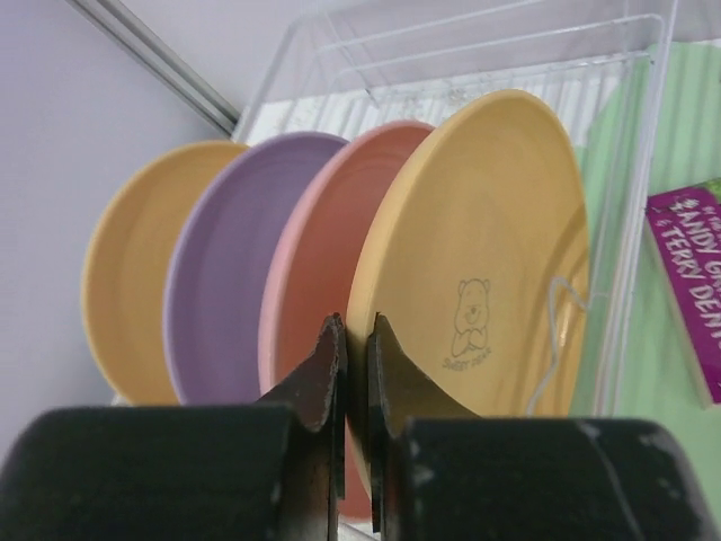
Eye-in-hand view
Which is the closer of the two, the point at (682, 135) or the purple plate at (227, 258)? The purple plate.
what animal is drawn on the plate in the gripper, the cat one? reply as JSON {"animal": "bear", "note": "the drawing is a bear, not a cat"}
I need to know which is nearer the camera, the book at (691, 276) or the pink plate at (320, 247). The pink plate.
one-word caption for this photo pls Plates
What's the depth to the rack at (473, 51)? Approx. 399 mm.
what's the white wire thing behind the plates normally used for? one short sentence It's a rack normally used for holding dishes upright while they dry or are stored.
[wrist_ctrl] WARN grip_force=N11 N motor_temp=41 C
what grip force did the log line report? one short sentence The log reported a grip force of N11 N.
